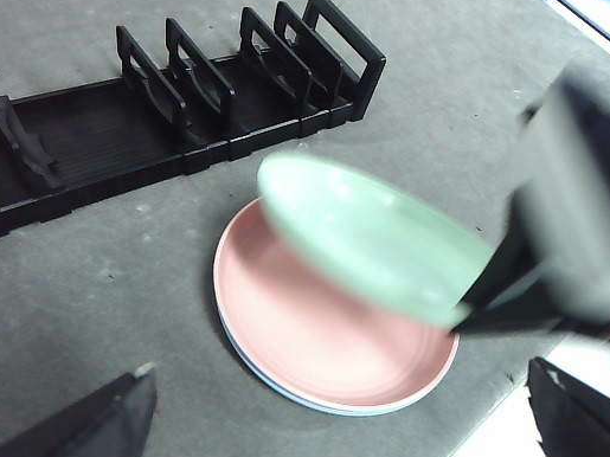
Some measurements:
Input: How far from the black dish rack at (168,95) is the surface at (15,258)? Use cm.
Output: 17 cm.
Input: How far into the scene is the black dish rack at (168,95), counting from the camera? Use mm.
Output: 445 mm.
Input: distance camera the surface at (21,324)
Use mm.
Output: 376 mm.
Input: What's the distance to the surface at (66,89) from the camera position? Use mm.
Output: 493 mm.
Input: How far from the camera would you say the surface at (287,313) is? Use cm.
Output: 42 cm.
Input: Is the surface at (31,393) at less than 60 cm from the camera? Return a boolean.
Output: True
